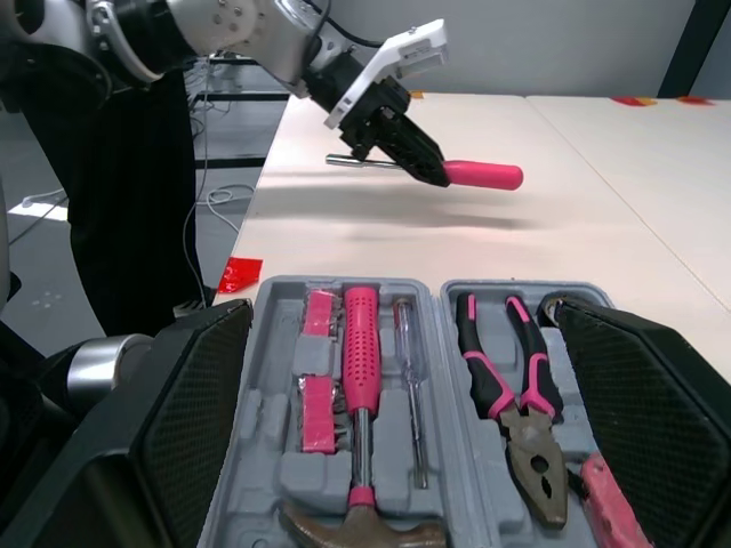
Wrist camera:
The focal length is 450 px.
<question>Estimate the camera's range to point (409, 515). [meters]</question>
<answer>Somewhere near 0.20 m.</answer>
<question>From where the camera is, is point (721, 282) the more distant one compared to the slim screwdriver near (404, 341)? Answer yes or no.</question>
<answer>yes</answer>
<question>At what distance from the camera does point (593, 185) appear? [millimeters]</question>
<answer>It's roughly 490 mm from the lens.</answer>
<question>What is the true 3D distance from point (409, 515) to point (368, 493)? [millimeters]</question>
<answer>Best guess: 21 mm.</answer>
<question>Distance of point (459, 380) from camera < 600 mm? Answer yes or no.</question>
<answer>yes</answer>
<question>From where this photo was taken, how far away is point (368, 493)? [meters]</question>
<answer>Estimated at 0.20 m.</answer>
